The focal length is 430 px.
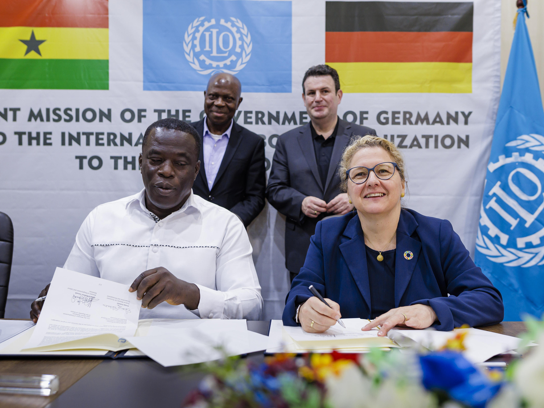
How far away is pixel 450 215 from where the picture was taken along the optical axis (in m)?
3.27

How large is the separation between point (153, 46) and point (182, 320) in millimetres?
2409

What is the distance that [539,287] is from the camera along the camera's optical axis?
294cm

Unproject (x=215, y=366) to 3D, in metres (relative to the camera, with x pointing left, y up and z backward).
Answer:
(0.06, -0.17, -0.47)

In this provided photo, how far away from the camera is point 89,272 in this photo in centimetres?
186

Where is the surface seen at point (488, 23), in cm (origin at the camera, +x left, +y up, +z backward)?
(-160, 133, -321)

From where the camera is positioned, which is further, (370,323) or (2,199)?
(2,199)

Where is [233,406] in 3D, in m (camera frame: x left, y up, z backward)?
(0.04, -0.20, -0.43)

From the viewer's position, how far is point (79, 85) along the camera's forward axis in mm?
3239

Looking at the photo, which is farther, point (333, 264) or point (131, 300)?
point (333, 264)

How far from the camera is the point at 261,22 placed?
10.6ft

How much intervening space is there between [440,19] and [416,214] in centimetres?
211

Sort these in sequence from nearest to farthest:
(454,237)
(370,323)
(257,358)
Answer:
(257,358)
(370,323)
(454,237)

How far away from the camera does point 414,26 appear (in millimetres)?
3221

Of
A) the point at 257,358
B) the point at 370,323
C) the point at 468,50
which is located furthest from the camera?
the point at 468,50

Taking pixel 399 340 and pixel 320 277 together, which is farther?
pixel 320 277

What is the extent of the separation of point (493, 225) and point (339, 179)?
3.83ft

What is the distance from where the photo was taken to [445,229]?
5.62 ft

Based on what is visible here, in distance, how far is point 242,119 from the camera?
10.7ft

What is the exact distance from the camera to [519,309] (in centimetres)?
296

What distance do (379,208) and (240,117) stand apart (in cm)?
185

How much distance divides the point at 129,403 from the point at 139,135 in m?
2.66

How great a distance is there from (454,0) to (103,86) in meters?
2.68
